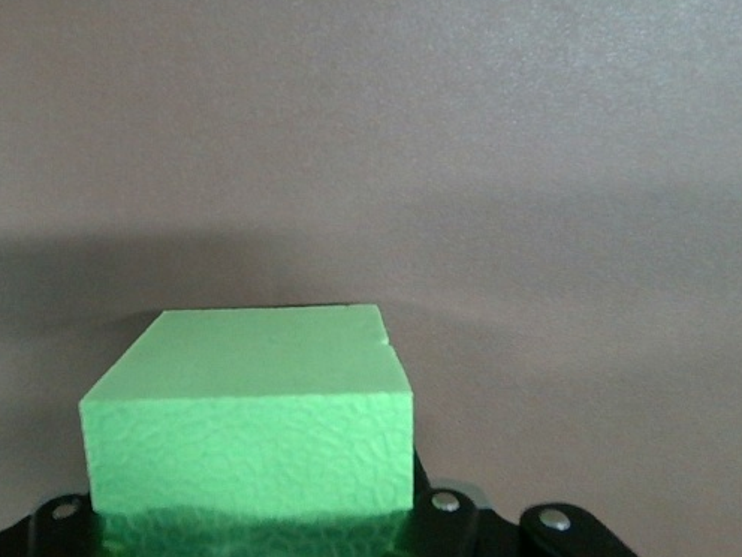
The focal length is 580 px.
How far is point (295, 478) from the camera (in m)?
0.108
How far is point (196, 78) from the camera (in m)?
0.168
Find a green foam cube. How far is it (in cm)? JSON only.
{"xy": [235, 412], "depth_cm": 10.6}
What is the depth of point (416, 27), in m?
0.165
